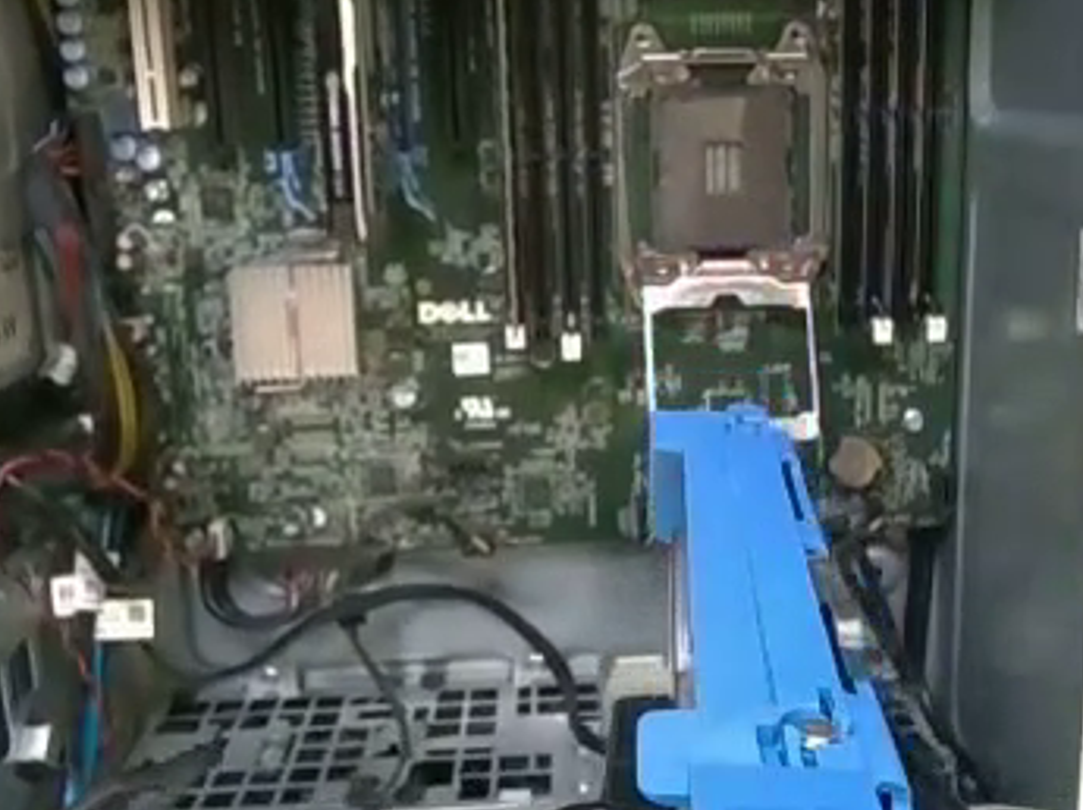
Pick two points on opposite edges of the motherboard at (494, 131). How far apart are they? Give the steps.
Actual size ≈ 31.0 cm
Opposite edges: (108, 163), (959, 93)
Size in the image = √((959 - 108)² + (163 - 93)²) = 854 px
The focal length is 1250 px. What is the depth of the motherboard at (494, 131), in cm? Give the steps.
Depth = focal length · actual size / size in the image = 1250 · 31.0 / 854 = 45.4 cm
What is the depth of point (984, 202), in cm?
45.9
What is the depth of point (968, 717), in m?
0.498
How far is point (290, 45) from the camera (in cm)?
44.0
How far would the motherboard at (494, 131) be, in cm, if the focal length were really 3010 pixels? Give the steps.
Depth = focal length · actual size / size in the image = 3010 · 31.0 / 854 = 109.3 cm
